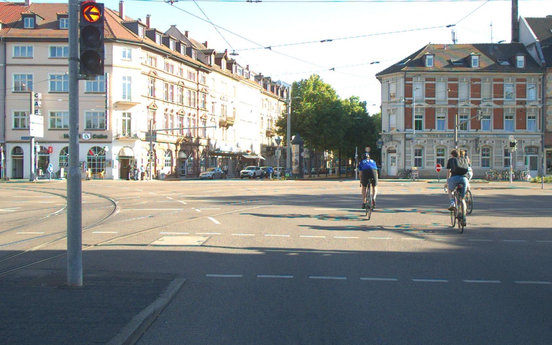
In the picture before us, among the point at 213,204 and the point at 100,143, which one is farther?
the point at 100,143

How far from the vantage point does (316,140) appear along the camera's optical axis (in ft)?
243

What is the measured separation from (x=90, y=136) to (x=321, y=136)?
28.0m

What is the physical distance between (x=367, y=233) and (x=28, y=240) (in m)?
6.64

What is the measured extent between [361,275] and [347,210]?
909cm

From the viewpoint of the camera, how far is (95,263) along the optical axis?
7678 mm

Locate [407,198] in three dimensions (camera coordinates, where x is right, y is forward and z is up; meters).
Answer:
(5.35, 21.44, -1.01)

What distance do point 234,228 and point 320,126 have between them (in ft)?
191

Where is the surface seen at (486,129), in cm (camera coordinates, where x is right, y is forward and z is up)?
(2317, 5744, 446)

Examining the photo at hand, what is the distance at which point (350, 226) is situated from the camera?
12.5m

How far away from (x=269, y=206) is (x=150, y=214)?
4223 millimetres

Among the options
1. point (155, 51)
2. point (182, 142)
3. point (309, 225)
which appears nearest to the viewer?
point (309, 225)

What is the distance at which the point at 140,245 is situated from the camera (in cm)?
921

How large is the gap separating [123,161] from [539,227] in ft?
176

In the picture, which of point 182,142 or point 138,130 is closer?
point 138,130

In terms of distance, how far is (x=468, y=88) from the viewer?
2258 inches

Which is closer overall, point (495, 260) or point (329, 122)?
point (495, 260)

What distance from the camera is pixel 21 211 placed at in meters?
15.8

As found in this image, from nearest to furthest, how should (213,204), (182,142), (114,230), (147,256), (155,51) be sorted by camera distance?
1. (147,256)
2. (114,230)
3. (213,204)
4. (155,51)
5. (182,142)

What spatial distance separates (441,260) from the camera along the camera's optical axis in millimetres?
8385

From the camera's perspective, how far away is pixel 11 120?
5783 cm

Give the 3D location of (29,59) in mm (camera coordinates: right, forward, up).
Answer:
(-26565, 57729, 11549)

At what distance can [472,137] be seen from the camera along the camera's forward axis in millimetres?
57214
